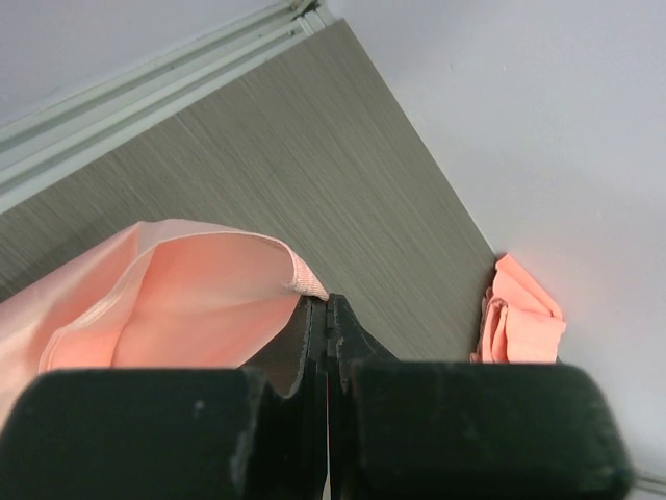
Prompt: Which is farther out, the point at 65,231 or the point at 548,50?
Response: the point at 548,50

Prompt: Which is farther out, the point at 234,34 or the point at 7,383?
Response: the point at 234,34

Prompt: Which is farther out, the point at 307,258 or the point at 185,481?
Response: the point at 307,258

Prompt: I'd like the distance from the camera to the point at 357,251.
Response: 22.0 inches

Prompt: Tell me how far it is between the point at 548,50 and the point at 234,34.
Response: 15.7 inches

